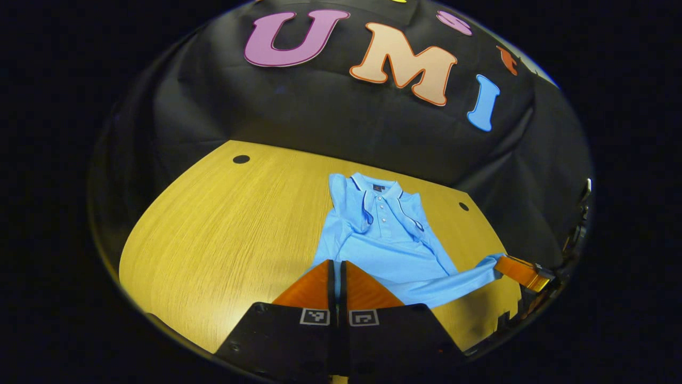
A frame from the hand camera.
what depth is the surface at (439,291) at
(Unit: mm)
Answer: Estimated at 187 millimeters.
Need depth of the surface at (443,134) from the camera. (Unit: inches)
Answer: The depth is 19.1 inches.
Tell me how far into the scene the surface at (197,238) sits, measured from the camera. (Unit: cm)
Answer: I'd say 21.4 centimeters.
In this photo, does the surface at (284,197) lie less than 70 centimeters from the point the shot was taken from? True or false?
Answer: True
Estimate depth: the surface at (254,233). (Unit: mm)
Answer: It's roughly 265 millimeters from the lens.
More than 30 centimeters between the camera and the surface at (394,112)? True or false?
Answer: True
